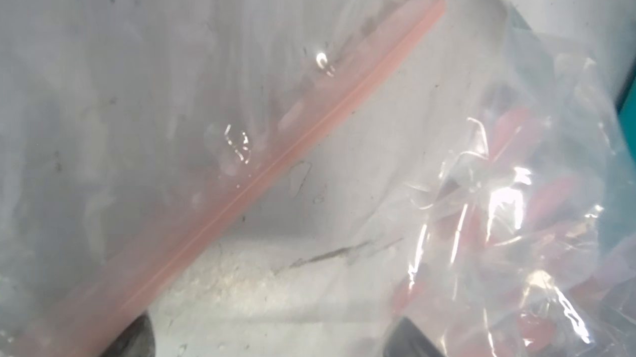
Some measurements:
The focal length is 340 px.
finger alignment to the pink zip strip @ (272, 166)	0.00 m left, 0.04 m up
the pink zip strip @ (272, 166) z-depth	0.10 m
